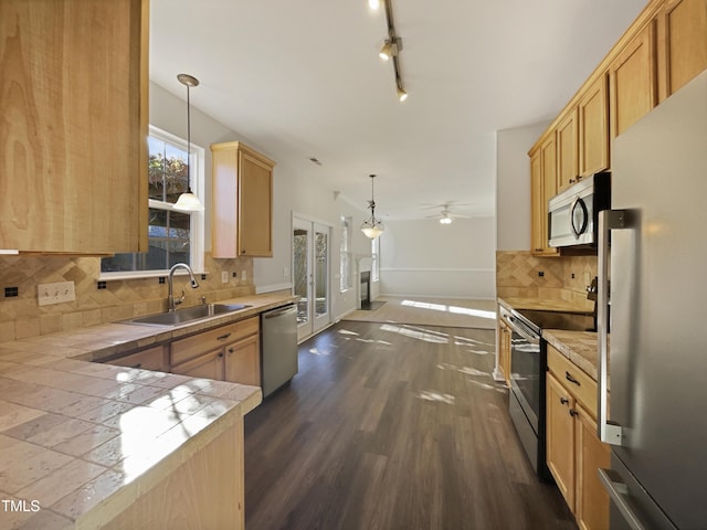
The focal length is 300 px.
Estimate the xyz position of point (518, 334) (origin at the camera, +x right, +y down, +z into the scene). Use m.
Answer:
(1.24, 0.52, 2.27)

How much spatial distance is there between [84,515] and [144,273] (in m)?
2.22

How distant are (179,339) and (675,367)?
85.4 inches

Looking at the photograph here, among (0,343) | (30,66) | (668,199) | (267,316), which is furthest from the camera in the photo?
(267,316)

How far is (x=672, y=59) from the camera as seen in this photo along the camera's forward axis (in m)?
1.29

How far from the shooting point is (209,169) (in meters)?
2.91

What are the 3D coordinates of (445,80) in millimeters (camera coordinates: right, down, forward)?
(716, -1436, 2336)

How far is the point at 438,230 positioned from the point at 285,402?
8455 mm

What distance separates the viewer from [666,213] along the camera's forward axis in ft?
2.39

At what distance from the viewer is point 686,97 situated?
27.0 inches

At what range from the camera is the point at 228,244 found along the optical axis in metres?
2.87

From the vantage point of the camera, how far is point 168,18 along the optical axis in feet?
5.74

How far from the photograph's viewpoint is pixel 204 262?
9.39 feet

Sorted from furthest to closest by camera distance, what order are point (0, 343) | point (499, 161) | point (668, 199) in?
point (499, 161) > point (0, 343) > point (668, 199)

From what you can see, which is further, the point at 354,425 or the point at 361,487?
the point at 354,425

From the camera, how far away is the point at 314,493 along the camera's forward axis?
1734 mm

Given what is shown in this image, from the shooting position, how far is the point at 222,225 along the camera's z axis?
9.49ft

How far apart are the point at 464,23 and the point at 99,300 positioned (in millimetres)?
2863

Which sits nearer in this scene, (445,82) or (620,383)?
(620,383)

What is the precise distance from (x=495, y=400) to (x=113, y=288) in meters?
3.31

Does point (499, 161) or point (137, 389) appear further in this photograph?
point (499, 161)

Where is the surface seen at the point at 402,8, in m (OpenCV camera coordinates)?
(0.27, -1.42, 1.67)

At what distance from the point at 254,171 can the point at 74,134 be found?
217 cm
